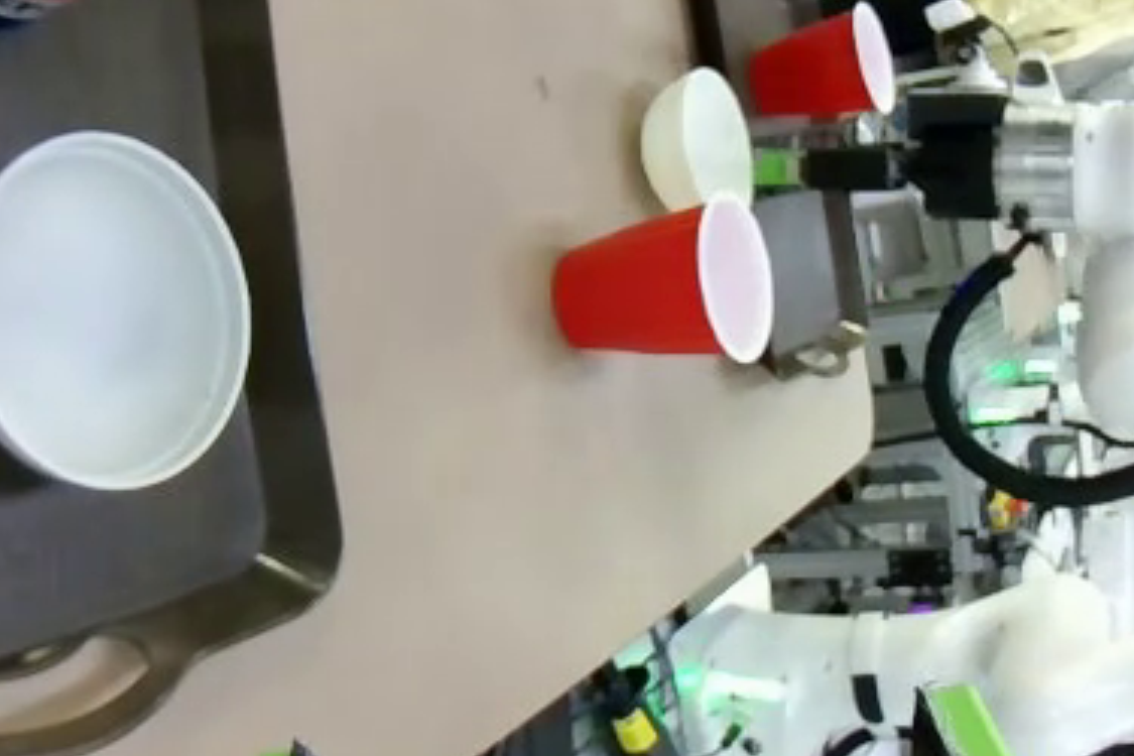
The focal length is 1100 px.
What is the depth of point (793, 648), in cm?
103.6
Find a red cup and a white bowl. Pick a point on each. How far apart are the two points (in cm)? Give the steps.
Red cup: pixel (678, 282), depth ≈ 62.0 cm
White bowl: pixel (95, 312), depth ≈ 37.2 cm
Offset across the image ≈ 23.8 cm
Depth offset = 62.0 - 37.2 = 24.8 cm
Distance = √(offset across the image² + depth offset²) = √(23.8² + 24.8²) = 34.4 cm
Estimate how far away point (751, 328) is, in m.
0.659
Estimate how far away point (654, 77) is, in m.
0.853
